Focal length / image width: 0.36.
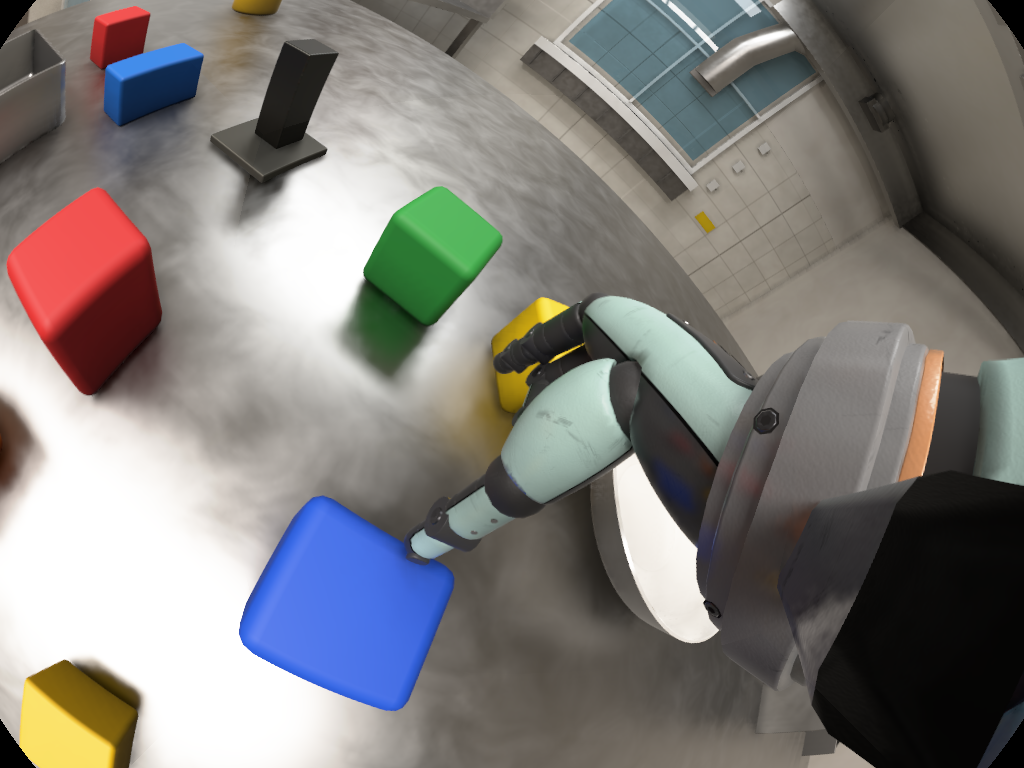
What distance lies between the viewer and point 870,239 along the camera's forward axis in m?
2.006

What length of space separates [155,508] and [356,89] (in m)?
0.491

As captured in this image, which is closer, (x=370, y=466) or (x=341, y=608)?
(x=341, y=608)

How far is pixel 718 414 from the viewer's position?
0.056m

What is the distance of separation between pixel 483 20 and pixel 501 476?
292.6cm

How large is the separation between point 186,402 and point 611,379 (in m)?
0.196

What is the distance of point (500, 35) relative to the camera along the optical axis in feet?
6.805

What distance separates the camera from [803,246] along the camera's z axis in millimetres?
2507

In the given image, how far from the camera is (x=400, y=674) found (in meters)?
0.096

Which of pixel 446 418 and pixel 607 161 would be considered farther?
pixel 607 161

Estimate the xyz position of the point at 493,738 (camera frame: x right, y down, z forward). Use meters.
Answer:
(-0.011, 0.214, 0.149)

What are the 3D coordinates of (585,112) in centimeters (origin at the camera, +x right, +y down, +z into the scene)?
(58.4, -215.6, 233.9)

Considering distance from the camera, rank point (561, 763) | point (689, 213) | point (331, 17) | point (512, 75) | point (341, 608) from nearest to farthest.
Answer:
point (341, 608), point (561, 763), point (331, 17), point (512, 75), point (689, 213)

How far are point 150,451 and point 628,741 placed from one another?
39.0 cm

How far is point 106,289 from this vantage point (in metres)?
0.079

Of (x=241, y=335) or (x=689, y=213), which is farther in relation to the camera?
(x=689, y=213)

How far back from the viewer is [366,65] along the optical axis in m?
0.379

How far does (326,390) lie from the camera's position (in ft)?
0.629

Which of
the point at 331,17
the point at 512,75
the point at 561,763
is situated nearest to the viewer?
the point at 561,763

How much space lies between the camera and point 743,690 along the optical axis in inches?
12.47

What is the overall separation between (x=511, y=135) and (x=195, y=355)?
0.601 m

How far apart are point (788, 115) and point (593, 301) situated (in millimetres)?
3497

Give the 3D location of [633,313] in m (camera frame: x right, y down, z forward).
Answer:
(0.032, -0.019, 0.092)
